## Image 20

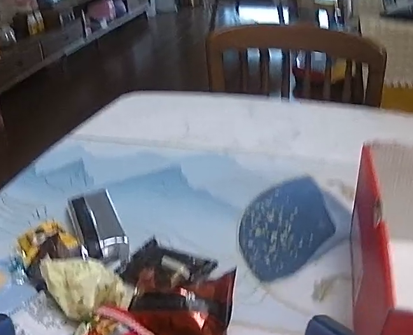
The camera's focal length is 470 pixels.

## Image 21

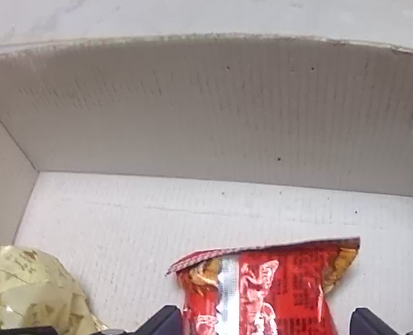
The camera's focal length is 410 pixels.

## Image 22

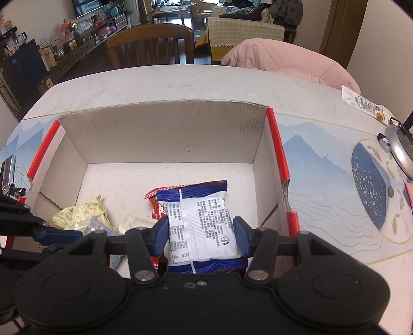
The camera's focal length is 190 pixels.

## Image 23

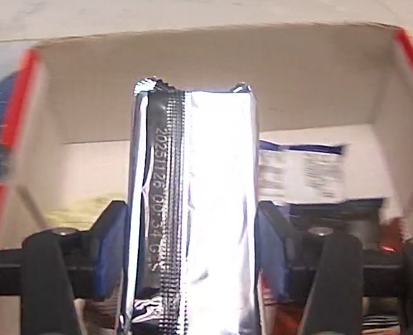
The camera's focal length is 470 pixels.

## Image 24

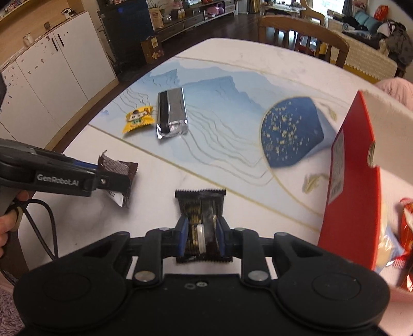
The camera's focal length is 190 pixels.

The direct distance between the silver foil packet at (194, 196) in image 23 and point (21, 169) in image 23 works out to 17.1cm.
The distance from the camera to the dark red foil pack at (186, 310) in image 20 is 33.0cm.
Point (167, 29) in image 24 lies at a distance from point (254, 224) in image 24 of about 270.4cm.
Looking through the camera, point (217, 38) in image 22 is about 141.4cm away.
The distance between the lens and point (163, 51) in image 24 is 211.1cm.
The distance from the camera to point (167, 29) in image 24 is 195.9cm.
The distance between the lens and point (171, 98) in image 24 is 30.9cm.
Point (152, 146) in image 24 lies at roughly 28.5cm from the camera.
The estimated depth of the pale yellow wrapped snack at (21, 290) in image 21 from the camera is 17.7cm.
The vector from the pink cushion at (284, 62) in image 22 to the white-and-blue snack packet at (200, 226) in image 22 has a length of 62.0cm.
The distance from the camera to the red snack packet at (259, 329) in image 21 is 17.3cm.
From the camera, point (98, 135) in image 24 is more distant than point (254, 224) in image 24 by 11.1cm.
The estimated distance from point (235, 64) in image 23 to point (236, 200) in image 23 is 22.1cm.
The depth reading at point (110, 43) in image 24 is 159.2cm.
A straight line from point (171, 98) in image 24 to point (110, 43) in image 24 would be 210.4cm long.
